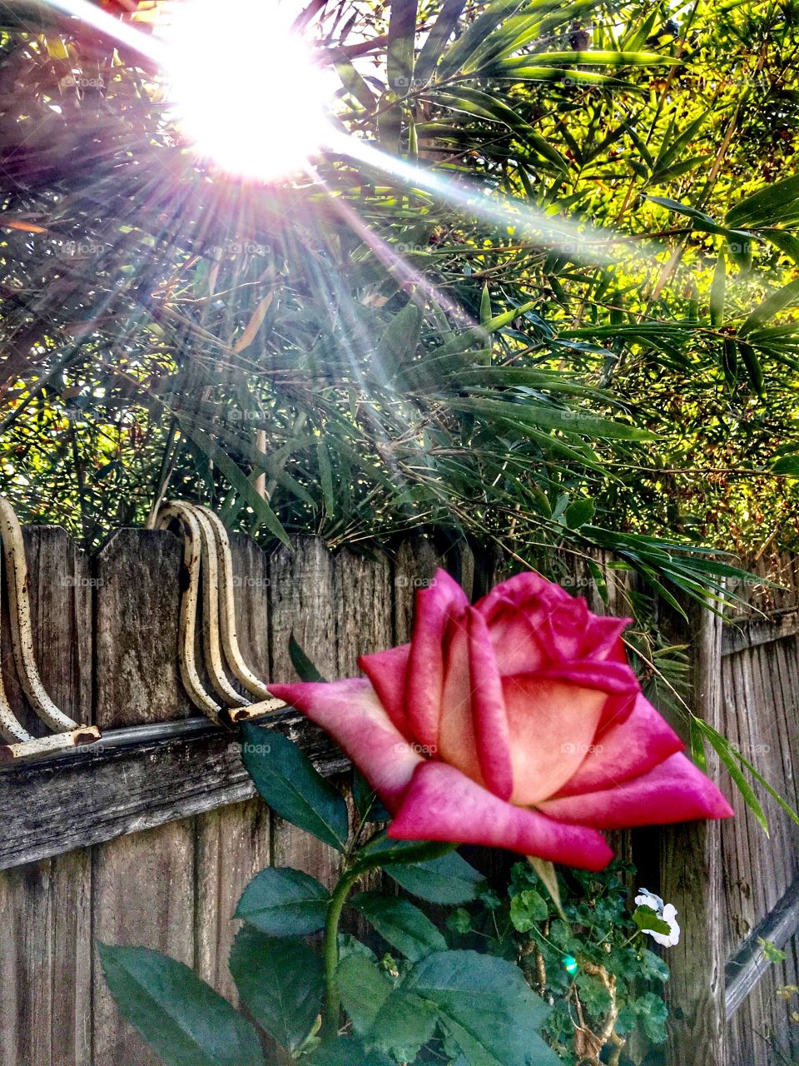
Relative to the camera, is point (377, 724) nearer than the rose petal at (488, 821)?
Nope.
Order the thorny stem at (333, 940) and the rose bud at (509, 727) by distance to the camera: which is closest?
rose bud
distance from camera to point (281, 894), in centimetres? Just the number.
28.3
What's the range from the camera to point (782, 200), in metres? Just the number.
0.356
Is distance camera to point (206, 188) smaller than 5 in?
Nope.
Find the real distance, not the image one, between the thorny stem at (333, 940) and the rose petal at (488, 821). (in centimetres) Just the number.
9.5
